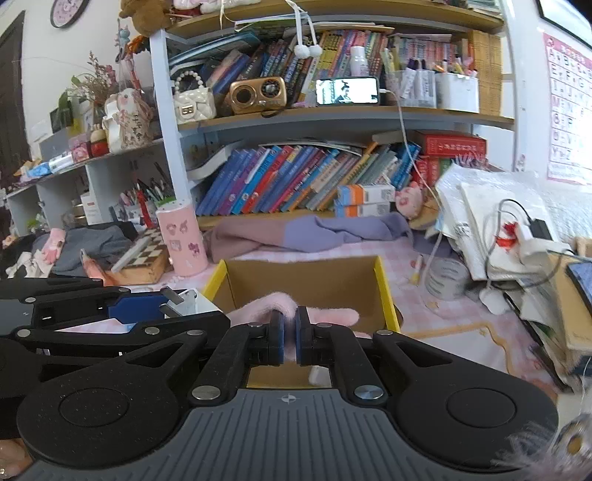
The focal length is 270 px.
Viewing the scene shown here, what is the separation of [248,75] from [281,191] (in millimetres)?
335

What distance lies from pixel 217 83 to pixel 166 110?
0.494 feet

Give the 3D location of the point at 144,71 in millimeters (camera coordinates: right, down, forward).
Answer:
(-509, -626, 749)

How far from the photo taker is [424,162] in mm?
676

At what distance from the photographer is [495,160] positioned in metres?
0.62

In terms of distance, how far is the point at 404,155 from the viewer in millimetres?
679

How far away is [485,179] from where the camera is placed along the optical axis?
0.53m

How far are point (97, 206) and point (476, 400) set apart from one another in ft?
3.60

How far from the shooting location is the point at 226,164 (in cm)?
75.0

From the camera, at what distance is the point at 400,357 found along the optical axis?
2.65 inches

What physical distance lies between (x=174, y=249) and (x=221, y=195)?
0.27m

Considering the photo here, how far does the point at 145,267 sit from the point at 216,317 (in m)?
0.51

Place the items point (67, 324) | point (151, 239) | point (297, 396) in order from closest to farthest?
point (297, 396) < point (67, 324) < point (151, 239)

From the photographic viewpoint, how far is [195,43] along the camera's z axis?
0.62m

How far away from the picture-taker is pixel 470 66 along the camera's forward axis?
466 mm

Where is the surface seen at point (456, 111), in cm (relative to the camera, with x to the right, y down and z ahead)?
(41.4, -33.0, 52.4)

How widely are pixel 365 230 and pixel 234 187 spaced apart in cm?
38.1

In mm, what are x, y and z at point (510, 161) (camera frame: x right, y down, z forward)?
(645, -243, 575)

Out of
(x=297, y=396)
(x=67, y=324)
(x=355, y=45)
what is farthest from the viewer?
(x=355, y=45)

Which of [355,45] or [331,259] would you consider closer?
[331,259]

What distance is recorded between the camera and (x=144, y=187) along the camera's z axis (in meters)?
0.91

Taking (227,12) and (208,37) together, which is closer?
(227,12)
